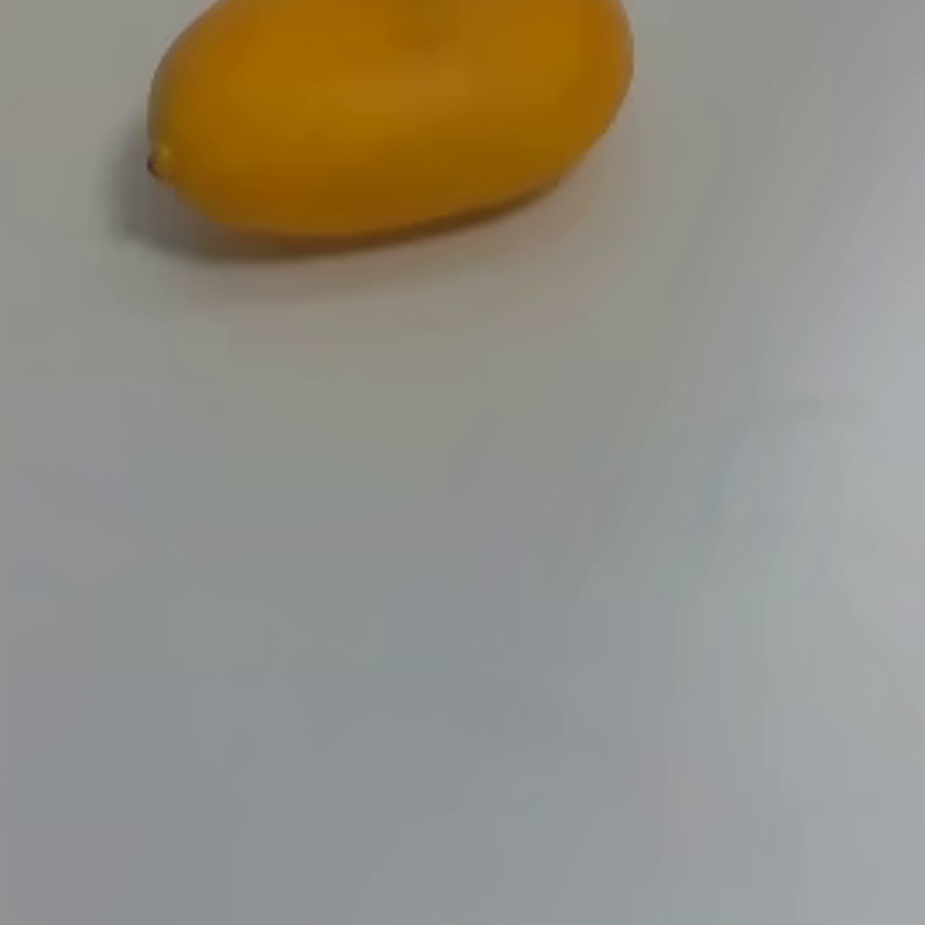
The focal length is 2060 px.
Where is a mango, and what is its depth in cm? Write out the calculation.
Position in the image: (388, 97)
Edges: (149, 101), (621, 101)
Apparent size = 621 - 149 = 472 px
Real size ≈ 11.1 cm
Distance from the camera = focal length × real size / apparent size = 2060 × 11.1 / 472 = 48.4 cm
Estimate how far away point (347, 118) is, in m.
0.47
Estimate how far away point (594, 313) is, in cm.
48.9
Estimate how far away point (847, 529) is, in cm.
44.8
